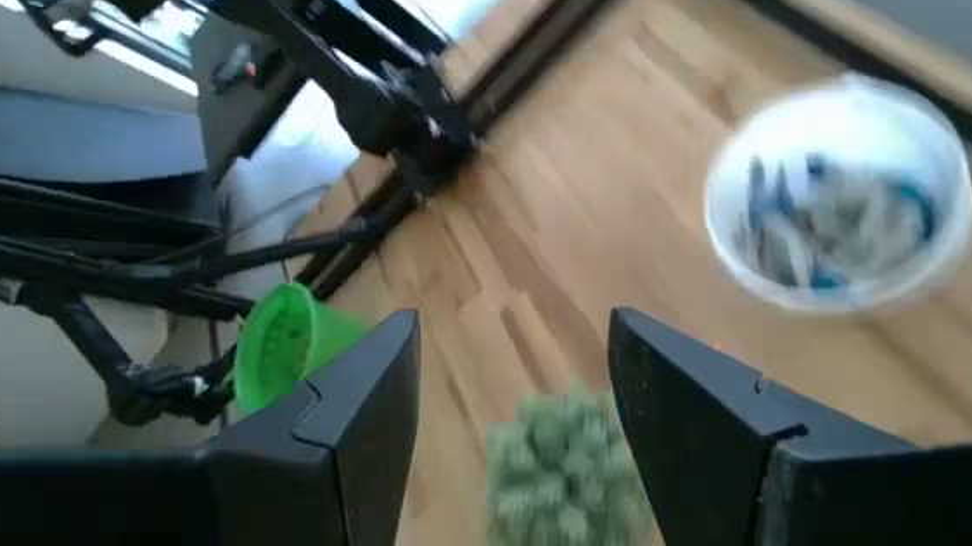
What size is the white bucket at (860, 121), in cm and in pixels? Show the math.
Real size ≈ 15.3 cm
Edge pixels: (802, 90), (874, 306)
Size in pixels = √((874 − 802)² + (306 − 90)²) = 228 px
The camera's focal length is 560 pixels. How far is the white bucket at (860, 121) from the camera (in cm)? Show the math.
Distance = focal length × real size ÷ size in pixels = 560 × 15.3 ÷ 228 = 37.6 cm
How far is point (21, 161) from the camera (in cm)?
256.8
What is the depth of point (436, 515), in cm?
61.0
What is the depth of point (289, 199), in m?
2.73
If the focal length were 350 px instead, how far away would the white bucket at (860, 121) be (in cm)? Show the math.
Distance = focal length × real size ÷ size in pixels = 350 × 15.3 ÷ 228 = 23.5 cm
